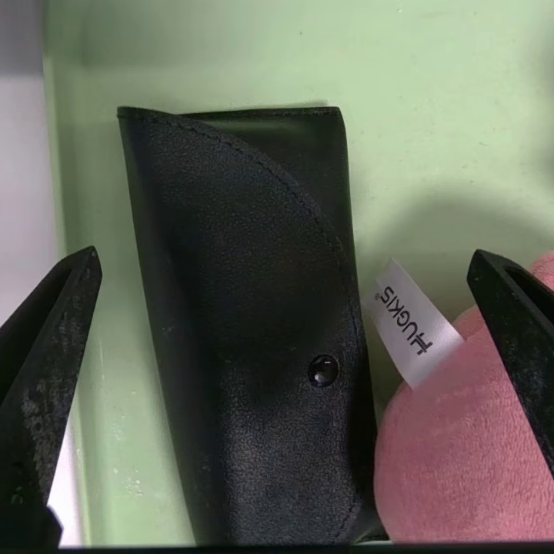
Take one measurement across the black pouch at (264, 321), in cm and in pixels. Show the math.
Real size: about 6.4 cm
Endpoints: (153, 333), (359, 312)
Apparent size = sqrt((359 - 153)^2 + (333 - 312)^2) = 207 px
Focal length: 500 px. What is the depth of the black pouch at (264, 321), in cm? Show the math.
Depth = focal length * real size / apparent size = 500 * 6.4 / 207 = 15.5 cm
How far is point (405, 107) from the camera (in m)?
0.174
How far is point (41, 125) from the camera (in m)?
0.176
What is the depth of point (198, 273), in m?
0.144
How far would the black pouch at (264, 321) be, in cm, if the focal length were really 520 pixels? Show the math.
Depth = focal length * real size / apparent size = 520 * 6.4 / 207 = 16.1 cm
